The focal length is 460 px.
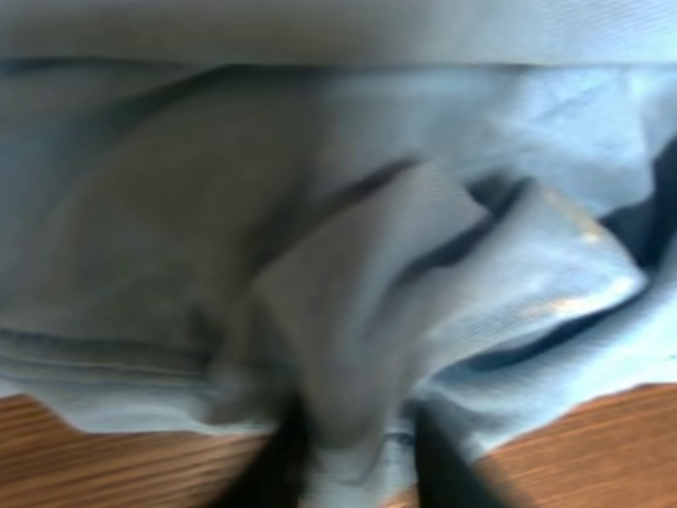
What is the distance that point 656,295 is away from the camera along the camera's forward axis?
4.02 inches

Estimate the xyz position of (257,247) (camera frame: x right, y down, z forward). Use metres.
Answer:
(-0.016, -0.001, 0.091)

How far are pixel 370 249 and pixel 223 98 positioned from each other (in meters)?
0.04

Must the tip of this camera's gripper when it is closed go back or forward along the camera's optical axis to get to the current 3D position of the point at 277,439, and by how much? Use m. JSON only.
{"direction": "back", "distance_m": 0.023}

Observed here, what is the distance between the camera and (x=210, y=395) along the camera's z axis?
0.317 feet

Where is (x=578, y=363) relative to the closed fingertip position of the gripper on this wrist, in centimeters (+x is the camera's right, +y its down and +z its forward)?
(5.2, -0.8, 0.9)

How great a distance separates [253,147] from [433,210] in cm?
3.6

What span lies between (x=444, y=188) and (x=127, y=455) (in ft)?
0.33

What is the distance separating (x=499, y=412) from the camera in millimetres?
106

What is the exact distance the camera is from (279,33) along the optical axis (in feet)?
0.26

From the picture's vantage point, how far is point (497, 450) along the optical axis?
136 millimetres

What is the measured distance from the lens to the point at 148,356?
94 mm

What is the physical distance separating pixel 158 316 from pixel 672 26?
118mm

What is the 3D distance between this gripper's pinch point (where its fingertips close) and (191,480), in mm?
57

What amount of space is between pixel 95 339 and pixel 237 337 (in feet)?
0.09

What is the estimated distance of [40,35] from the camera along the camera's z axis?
0.243 ft

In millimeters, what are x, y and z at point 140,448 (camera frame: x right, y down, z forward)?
(-49, 48, 115)

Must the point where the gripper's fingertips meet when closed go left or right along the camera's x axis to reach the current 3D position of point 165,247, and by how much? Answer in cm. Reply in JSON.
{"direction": "left", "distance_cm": 3.7}

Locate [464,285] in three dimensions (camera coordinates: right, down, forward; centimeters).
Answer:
(2.5, 0.6, 9.1)

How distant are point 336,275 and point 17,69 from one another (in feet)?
0.20

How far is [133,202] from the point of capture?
0.09m

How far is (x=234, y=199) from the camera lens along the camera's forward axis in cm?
8.8
